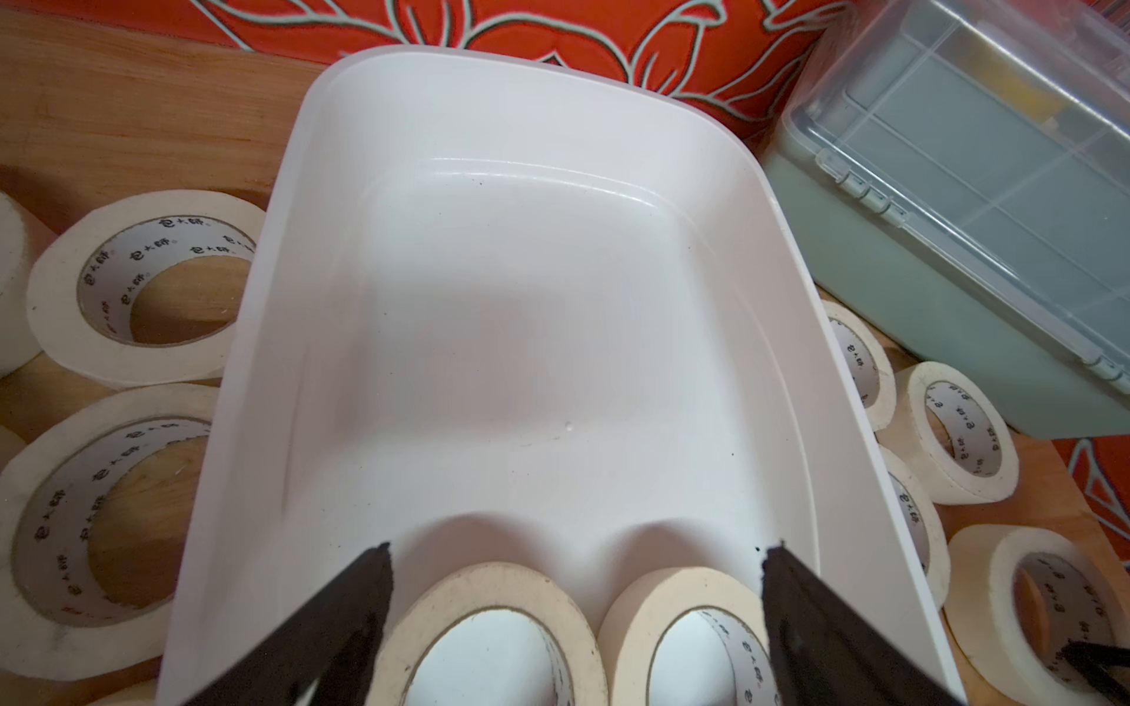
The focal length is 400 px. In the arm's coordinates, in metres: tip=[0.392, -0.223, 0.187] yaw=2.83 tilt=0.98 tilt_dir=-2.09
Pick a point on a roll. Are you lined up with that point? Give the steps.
Roll: at (159, 229)
Going straight down, the gripper lands at: (499, 564)
Gap right in the image ≈ -0.211 m
Gap up in the image ≈ 0.164 m
Image right, in the arm's axes = (cos(yaw), sin(yaw)) = (cos(2.83), sin(2.83)) = (-0.952, 0.307)
Image up, in the arm's axes = (-sin(yaw), cos(yaw)) = (-0.307, -0.952)
Move = gap right * image right + gap up * image up = -0.211 * (-0.952, 0.307) + 0.164 * (-0.307, -0.952) = (0.151, -0.221) m
Target = tip + move = (0.392, -0.223) + (0.151, -0.221) = (0.543, -0.444) m
Length of the move = sqrt(0.151^2 + (-0.221)^2) = 0.268 m
Lined up (within 0.02 m)? 0.268 >= 0.02, so no
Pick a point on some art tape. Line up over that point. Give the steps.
Art tape: at (974, 476)
Going straight down, the gripper lands at: (499, 564)
Gap right in the image ≈ 0.389 m
Gap up in the image ≈ 0.058 m
Image right, in the arm's axes = (cos(yaw), sin(yaw)) = (cos(2.83), sin(2.83)) = (-0.952, 0.307)
Image up, in the arm's axes = (-sin(yaw), cos(yaw)) = (-0.307, -0.952)
Move = gap right * image right + gap up * image up = 0.389 * (-0.952, 0.307) + 0.058 * (-0.307, -0.952) = (-0.388, 0.064) m
Target = tip + move = (0.392, -0.223) + (-0.388, 0.064) = (0.004, -0.159) m
Length of the move = sqrt((-0.388)^2 + 0.064^2) = 0.393 m
Lined up before moving (within 0.02 m)? 0.393 >= 0.02, so no
